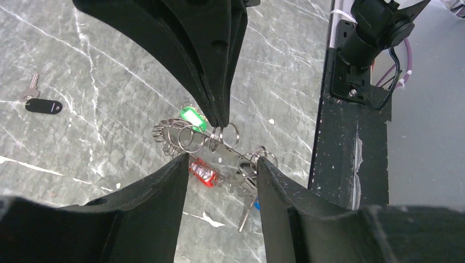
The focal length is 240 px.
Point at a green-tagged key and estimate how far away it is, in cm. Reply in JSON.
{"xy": [189, 109], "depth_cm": 37.2}
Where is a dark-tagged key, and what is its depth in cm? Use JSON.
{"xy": [38, 105], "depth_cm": 34.9}
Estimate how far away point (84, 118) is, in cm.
35.3
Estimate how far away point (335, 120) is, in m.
0.396
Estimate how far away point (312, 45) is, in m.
0.466
